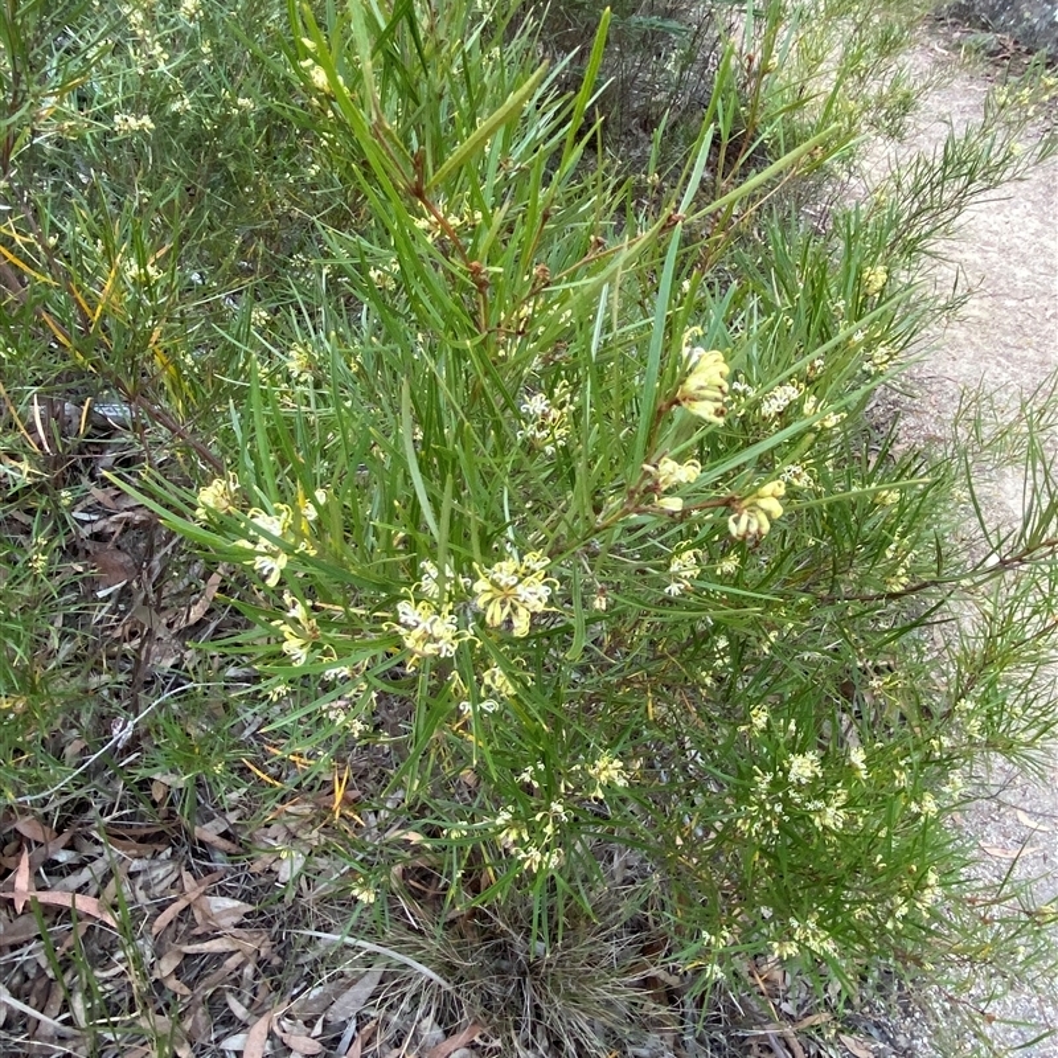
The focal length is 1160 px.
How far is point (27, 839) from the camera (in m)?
1.234
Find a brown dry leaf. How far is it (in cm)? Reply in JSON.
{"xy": [232, 943], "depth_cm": 122.3}
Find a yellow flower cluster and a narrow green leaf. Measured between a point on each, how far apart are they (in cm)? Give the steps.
Yellow flower cluster: pixel (513, 591), depth ≈ 63.7 cm
Narrow green leaf: pixel (415, 460), depth ≈ 61.5 cm
Gap across the image ≈ 8.7 cm
Depth gap = 63.7 - 61.5 = 2.2 cm
Straight-line distance = sqrt(gap across the image^2 + depth gap^2) = sqrt(8.7^2 + 2.2^2) = 9.0 cm
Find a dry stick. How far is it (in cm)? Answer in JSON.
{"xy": [110, 745], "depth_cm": 112.6}
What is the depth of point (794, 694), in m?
1.015
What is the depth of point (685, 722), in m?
1.089
